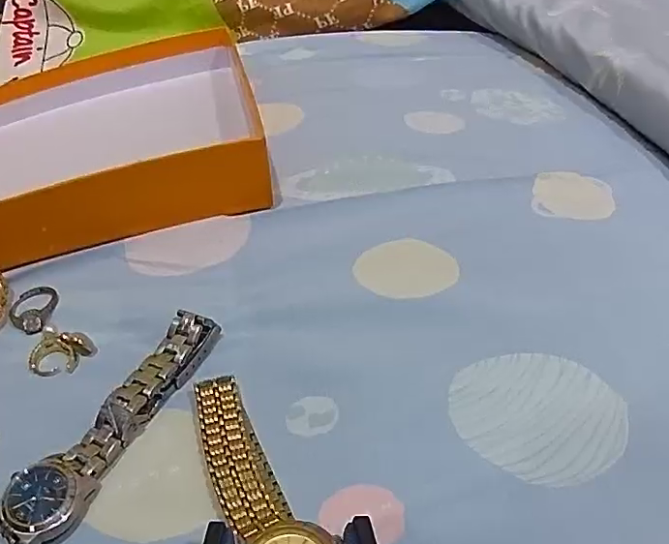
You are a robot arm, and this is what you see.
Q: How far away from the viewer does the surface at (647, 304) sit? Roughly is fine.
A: 18 centimetres.
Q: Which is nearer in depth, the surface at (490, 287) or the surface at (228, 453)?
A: The surface at (228, 453).
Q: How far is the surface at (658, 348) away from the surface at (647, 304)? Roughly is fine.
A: 2 centimetres.
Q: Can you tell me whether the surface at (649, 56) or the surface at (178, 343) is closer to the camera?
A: The surface at (178, 343).
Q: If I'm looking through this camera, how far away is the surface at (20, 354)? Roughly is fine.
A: 19 centimetres.
